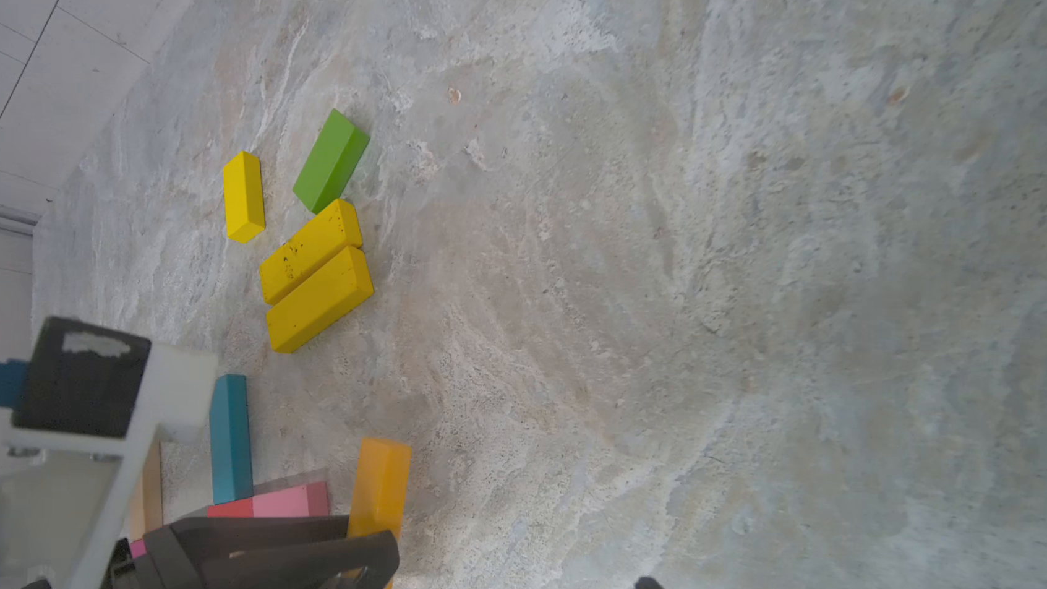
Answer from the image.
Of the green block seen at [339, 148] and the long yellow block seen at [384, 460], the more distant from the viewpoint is the green block.
